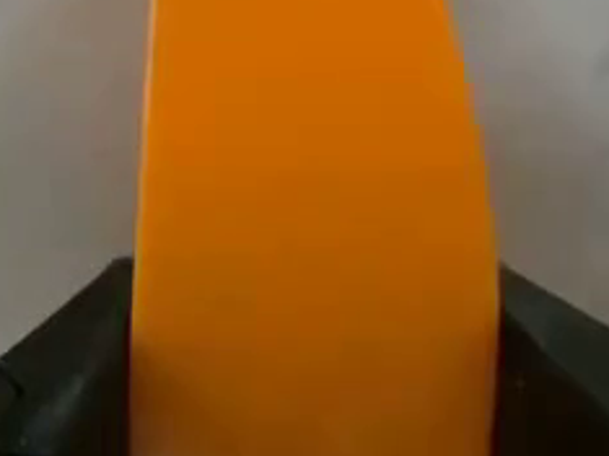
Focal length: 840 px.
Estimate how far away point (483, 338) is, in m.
0.08
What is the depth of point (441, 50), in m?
0.07
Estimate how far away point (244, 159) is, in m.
0.08
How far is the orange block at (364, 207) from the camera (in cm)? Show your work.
Actual size ≈ 3.2 cm
Edge pixels: (141, 207), (488, 207)
Size in pixels = 488 − 141 = 347 px
Distance from the camera = focal length × actual size / size in pixels = 840 × 3.2 / 347 = 7.7 cm
